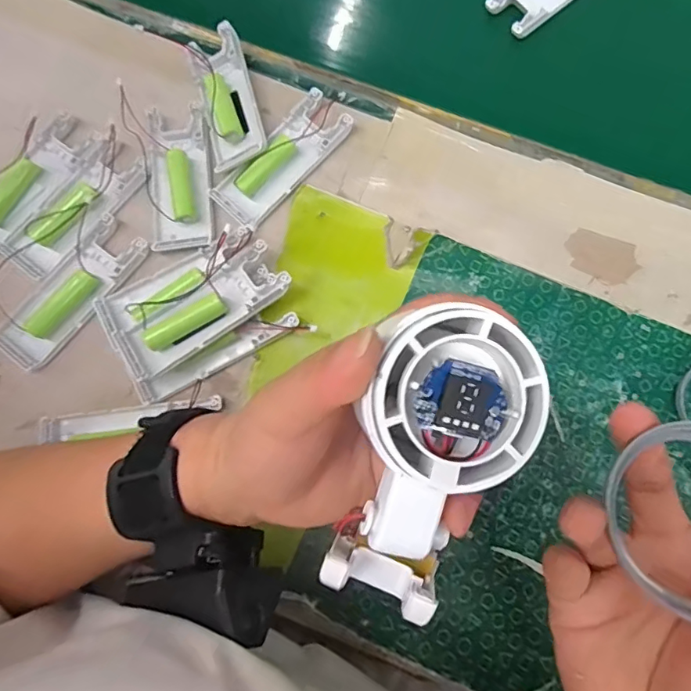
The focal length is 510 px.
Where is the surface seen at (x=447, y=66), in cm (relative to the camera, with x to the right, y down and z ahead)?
(16.3, -44.6, 76.8)

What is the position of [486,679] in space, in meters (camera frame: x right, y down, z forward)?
(0.081, 0.186, 0.295)

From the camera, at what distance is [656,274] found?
12.51 inches

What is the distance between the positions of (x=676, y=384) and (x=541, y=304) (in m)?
0.099

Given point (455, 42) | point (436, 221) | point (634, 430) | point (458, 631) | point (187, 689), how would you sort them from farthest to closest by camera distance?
point (455, 42)
point (436, 221)
point (458, 631)
point (187, 689)
point (634, 430)

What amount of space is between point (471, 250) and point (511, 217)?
0.038 meters

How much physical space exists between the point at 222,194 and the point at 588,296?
25.6 centimetres

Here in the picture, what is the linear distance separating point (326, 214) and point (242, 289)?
0.249 feet

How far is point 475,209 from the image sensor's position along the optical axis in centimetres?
34.0

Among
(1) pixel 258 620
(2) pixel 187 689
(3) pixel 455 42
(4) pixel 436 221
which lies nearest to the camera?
(2) pixel 187 689

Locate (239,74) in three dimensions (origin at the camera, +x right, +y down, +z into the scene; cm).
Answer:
(-7.2, -19.1, 35.7)

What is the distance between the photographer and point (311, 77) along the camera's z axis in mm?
366

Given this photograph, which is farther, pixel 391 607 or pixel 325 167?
pixel 325 167

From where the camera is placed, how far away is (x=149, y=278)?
0.350 metres

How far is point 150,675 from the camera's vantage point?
187 mm

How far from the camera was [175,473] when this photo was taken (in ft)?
0.723

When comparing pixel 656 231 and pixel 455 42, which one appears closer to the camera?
pixel 656 231

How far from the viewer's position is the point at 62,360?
0.352 m

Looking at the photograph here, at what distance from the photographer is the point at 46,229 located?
0.354 metres

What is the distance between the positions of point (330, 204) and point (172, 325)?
12.9 centimetres

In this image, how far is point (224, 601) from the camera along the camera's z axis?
216mm

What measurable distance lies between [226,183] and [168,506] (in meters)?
0.221
